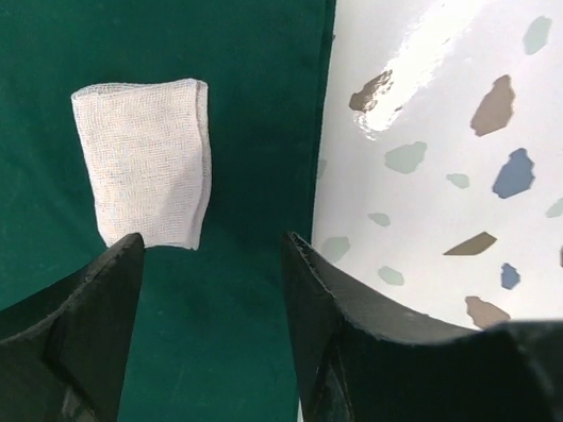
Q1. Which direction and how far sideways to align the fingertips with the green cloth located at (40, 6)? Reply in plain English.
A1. The lateral shift required before the jaws line up with the green cloth is 61 mm to the left.

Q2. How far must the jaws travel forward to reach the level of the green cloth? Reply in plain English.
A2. Along the gripper's pointing direction, the green cloth lies ahead of the fingertips by 61 mm.

